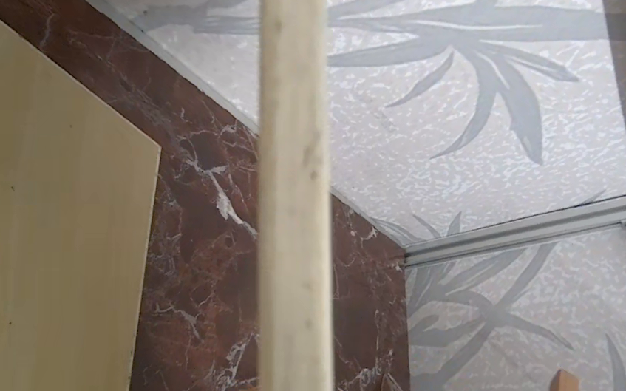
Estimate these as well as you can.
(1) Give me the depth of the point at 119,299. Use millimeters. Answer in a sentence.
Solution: The z-distance from the camera to the point at 119,299 is 324 mm.
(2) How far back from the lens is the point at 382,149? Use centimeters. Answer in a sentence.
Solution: The z-distance from the camera to the point at 382,149 is 66.4 cm.
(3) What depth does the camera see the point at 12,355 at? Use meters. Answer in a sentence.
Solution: Measured from the camera, the point at 12,355 is 0.250 m away.
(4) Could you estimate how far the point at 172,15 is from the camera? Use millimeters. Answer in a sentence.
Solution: The point at 172,15 sits 473 mm from the camera.
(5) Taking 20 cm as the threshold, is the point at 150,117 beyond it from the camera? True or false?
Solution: True
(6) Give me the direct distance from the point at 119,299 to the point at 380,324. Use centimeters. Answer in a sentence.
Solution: The distance separating the point at 119,299 and the point at 380,324 is roughly 47.5 cm.
